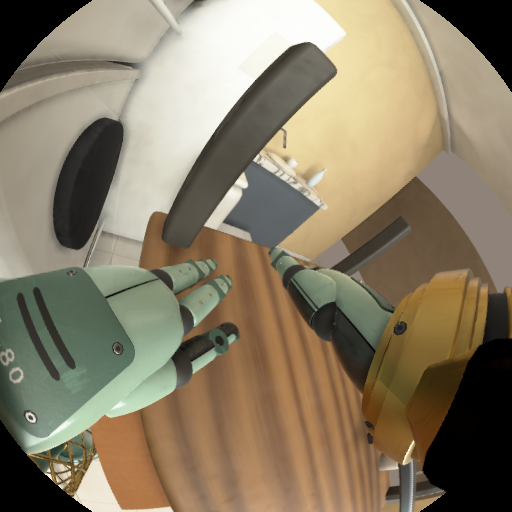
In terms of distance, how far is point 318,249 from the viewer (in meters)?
2.383

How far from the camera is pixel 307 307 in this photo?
80 millimetres

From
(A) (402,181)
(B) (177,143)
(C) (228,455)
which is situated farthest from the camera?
(A) (402,181)

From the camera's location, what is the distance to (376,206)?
1.870 meters

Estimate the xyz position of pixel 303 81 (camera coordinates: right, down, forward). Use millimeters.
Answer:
(44, -163, 111)

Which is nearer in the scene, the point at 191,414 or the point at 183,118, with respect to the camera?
the point at 191,414

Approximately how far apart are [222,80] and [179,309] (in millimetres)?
839

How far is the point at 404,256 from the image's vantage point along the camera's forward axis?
11.925ft

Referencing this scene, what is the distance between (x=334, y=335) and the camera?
0.061 m

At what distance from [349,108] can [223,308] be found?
150.4 centimetres

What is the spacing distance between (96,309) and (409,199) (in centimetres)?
585.3

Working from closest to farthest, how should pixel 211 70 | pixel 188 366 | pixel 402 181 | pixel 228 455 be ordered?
pixel 188 366
pixel 228 455
pixel 211 70
pixel 402 181

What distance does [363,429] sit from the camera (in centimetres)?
24.8

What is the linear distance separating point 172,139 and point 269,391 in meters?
0.926

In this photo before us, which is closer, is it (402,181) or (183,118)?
(183,118)

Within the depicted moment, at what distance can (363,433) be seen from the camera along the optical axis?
0.239m

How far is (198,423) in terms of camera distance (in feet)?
0.436

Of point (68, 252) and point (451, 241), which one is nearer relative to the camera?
point (68, 252)

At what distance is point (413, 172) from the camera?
145.7cm

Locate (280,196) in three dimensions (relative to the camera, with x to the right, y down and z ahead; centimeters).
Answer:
(16.9, -41.1, 121.1)

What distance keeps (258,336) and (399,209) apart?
18.328 feet

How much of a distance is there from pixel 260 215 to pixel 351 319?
4.283 ft

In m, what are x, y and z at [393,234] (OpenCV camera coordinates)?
(0.391, -0.061, 0.416)
